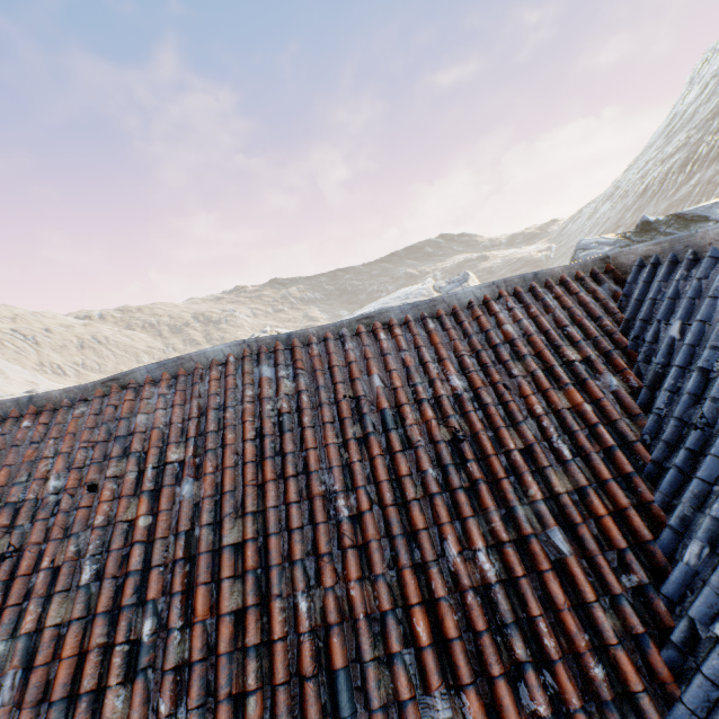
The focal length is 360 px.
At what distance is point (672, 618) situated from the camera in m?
2.23

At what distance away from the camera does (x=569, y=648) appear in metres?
2.23

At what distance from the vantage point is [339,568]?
2658 millimetres

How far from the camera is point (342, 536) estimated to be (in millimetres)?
2750

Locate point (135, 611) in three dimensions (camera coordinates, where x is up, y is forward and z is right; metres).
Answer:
(-1.86, 2.65, -1.65)

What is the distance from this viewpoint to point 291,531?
9.23 feet

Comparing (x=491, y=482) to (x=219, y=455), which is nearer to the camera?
(x=491, y=482)

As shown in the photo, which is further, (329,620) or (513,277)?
(513,277)

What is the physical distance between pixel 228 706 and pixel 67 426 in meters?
3.13

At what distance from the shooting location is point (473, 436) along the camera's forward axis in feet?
10.4

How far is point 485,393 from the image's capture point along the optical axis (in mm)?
3369

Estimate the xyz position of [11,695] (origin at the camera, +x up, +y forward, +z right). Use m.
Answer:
(-2.26, 2.41, -2.33)

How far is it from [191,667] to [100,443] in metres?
2.22

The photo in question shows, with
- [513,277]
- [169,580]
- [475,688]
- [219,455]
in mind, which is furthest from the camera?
[513,277]

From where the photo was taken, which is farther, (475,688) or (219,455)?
(219,455)

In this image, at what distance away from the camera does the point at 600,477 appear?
279 centimetres

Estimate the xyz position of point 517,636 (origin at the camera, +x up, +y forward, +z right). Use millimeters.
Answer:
(-1738, 2260, 993)

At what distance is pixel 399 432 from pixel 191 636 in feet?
7.00

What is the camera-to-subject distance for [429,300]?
414 cm

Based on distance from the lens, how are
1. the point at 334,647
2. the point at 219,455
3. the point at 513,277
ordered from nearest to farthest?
the point at 334,647
the point at 219,455
the point at 513,277

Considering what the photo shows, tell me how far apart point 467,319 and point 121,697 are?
4187 millimetres

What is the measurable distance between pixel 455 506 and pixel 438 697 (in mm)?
1124

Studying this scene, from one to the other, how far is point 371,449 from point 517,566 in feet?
4.45
